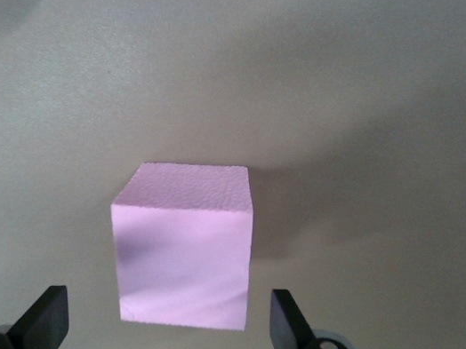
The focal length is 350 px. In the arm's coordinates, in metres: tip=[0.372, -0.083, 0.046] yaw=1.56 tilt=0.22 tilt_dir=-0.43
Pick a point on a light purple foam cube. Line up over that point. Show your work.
Light purple foam cube: at (181, 217)
Where the gripper would land: (169, 306)
Offset right in the picture ≈ 0.008 m
Offset up in the picture ≈ 0.049 m
Picture right, in the arm's axes = (cos(yaw), sin(yaw)) = (cos(1.56), sin(1.56)) = (0.011, 1.000)
Picture up, in the arm's axes = (-sin(yaw), cos(yaw)) = (-1.000, 0.011)
Move = offset right × picture right + offset up × picture up = 0.008 × (0.011, 1.000) + 0.049 × (-1.000, 0.011) = (-0.049, 0.009) m
Target = tip + move = (0.372, -0.083) + (-0.049, 0.009) = (0.323, -0.074) m
Length of the move = √((-0.049)² + 0.009²) = 0.050 m
Lined up to begin with (within 0.02 m)? 0.050 ≥ 0.02, so no
